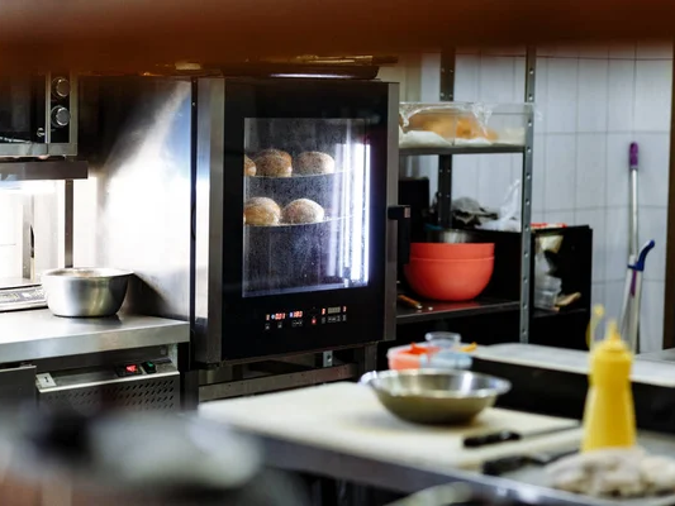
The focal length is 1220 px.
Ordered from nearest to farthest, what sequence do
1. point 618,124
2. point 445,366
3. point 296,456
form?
point 296,456 < point 445,366 < point 618,124

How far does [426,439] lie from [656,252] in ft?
15.8

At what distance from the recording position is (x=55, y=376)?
2903 mm

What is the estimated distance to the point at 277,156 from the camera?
10.7 ft

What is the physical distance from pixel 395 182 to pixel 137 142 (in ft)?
2.53

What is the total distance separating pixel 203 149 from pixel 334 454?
288 centimetres

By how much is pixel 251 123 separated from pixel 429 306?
0.91 meters

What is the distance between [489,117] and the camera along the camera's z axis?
3889 mm

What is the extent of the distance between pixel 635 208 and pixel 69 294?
9.21ft

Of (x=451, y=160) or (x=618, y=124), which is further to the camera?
(x=618, y=124)

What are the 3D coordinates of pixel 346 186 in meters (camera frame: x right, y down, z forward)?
(0.03, -0.19, 3.48)

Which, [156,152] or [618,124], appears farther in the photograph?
[618,124]

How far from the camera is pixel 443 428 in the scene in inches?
18.9

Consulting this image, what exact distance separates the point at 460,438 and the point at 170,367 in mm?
2725

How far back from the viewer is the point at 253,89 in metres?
3.15

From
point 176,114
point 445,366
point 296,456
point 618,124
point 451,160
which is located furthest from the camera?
point 618,124

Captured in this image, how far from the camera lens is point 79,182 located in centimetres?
341

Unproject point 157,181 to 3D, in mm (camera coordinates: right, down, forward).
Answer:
(-474, -189, 3217)

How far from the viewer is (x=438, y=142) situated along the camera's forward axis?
3.75 meters

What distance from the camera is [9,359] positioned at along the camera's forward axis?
2.74 meters

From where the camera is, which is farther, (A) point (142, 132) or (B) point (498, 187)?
(B) point (498, 187)

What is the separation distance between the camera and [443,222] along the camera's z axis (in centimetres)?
417

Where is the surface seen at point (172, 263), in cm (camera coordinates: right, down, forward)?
(-43, 3, 320)
